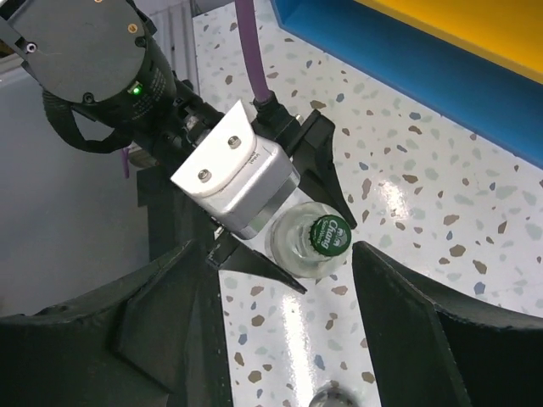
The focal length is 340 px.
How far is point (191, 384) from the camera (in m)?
0.452
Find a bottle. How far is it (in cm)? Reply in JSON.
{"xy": [314, 231], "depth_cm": 21.3}
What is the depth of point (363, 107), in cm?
50.2
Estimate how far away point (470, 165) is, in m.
0.438
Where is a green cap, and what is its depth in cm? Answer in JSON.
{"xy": [331, 231], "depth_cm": 21.3}
